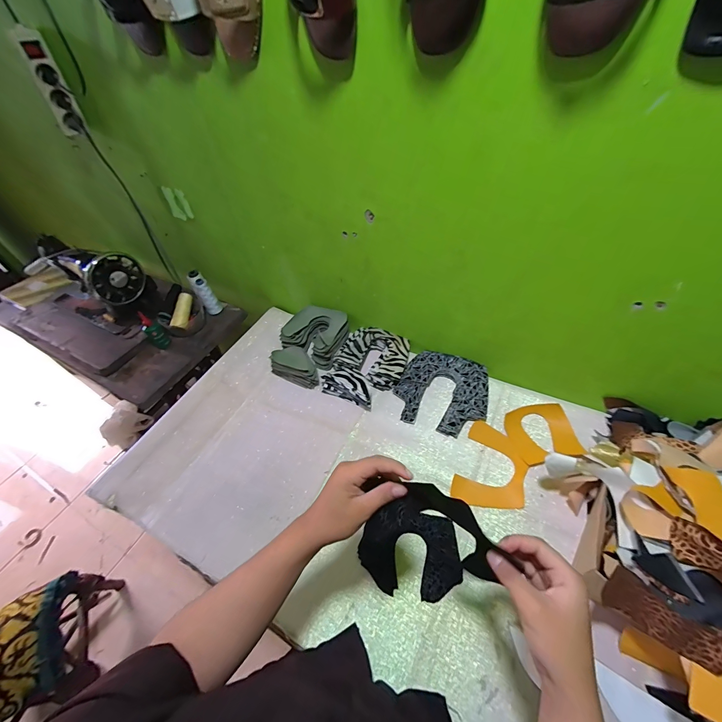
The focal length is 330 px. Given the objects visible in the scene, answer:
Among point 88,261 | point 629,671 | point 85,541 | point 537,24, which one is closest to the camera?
point 537,24

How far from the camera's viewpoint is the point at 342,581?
21.06 inches

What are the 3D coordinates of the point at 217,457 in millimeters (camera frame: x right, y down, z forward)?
(-307, 206, 696)

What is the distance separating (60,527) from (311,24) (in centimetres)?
196.8

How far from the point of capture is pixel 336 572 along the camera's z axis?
542mm

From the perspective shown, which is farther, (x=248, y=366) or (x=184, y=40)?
(x=248, y=366)

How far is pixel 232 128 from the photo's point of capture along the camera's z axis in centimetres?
65.3

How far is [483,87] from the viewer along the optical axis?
413 mm

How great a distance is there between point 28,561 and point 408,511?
1.75 m

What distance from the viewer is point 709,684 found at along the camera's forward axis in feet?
1.09

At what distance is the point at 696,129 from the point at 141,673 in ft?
2.53

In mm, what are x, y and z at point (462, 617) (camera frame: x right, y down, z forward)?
(151, 382, 487)

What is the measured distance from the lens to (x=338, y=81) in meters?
0.48

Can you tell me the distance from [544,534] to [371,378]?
1.430ft

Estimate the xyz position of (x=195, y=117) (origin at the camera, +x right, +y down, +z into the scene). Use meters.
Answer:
(-0.353, -0.518, 0.695)

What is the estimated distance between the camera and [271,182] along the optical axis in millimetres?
714

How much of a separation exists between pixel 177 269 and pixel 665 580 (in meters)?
1.39

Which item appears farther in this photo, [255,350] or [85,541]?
[85,541]

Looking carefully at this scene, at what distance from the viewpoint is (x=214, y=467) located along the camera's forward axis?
679mm

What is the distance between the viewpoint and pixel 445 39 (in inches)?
15.05

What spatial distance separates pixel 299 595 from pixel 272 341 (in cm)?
58.8

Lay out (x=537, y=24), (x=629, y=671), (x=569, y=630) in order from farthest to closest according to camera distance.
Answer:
(x=629, y=671) > (x=537, y=24) > (x=569, y=630)

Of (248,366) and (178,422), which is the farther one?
(248,366)
